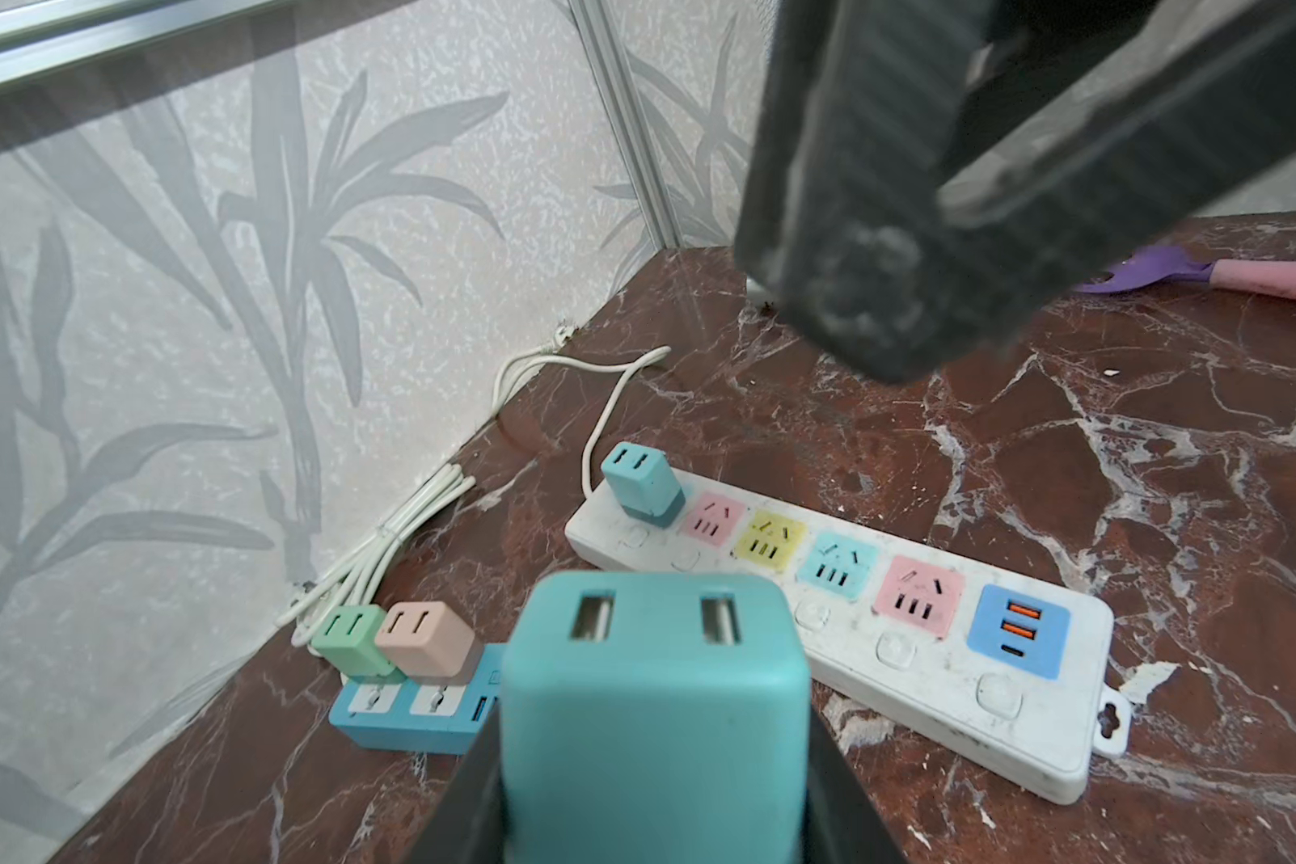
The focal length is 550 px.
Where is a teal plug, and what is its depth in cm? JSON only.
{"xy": [656, 671], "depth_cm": 6.8}
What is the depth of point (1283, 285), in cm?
34.9
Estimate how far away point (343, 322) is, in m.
0.52
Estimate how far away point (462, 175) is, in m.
0.59
